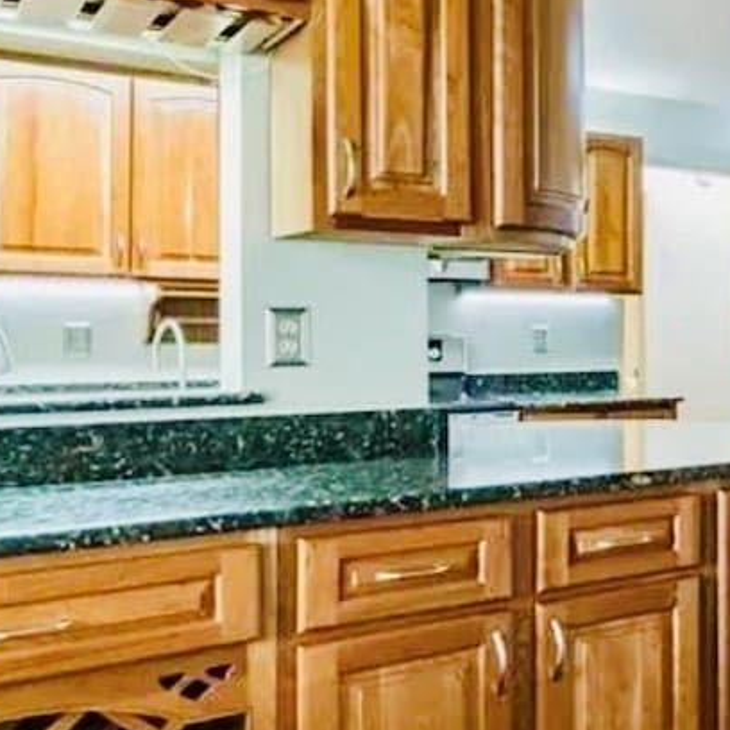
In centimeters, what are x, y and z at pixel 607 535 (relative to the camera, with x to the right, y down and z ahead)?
(45, 32, 209)

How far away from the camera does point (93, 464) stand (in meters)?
2.18

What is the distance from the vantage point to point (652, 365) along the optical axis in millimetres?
6752

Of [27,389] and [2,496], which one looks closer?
[2,496]

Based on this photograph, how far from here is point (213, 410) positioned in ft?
7.73

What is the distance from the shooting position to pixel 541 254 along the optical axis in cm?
269

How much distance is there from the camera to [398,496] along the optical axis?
1.87 metres

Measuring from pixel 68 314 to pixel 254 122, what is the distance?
1.03 m

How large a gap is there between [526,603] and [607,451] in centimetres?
62

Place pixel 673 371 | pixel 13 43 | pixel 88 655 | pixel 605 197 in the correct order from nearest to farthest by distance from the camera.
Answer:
pixel 88 655
pixel 13 43
pixel 605 197
pixel 673 371

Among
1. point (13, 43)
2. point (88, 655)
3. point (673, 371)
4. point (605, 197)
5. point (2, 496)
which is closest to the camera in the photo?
point (88, 655)

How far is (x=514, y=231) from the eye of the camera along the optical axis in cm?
242

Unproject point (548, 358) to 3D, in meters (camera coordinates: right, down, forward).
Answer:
(0.98, -0.03, 6.00)

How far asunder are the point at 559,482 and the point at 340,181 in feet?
2.37

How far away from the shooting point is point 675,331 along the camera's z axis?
6.87 metres

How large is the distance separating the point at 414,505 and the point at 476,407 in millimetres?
3063

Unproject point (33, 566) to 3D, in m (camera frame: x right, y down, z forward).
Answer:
(-0.45, 0.28, 1.56)

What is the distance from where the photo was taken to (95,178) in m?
3.04

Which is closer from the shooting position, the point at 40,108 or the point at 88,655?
the point at 88,655

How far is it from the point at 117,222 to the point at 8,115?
43cm

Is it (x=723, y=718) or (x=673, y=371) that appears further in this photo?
(x=673, y=371)

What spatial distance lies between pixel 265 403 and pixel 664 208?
5038mm

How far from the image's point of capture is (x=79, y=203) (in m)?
3.00
